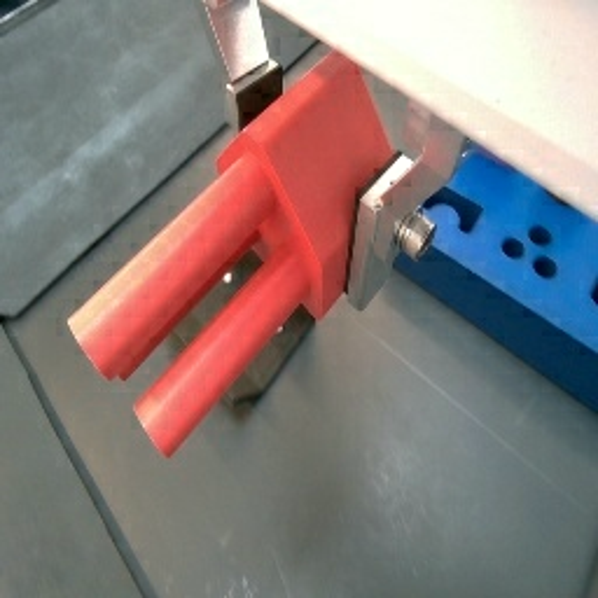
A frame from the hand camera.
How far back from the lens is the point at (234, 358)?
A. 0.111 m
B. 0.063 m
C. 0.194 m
A
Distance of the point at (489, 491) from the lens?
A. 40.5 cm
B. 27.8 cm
B
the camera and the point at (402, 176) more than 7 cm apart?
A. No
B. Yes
B
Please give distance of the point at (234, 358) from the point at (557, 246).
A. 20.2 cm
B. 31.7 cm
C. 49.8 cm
B
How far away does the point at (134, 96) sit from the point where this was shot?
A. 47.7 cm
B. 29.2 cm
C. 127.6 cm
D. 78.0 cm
A
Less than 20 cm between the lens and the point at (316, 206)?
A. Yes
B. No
A
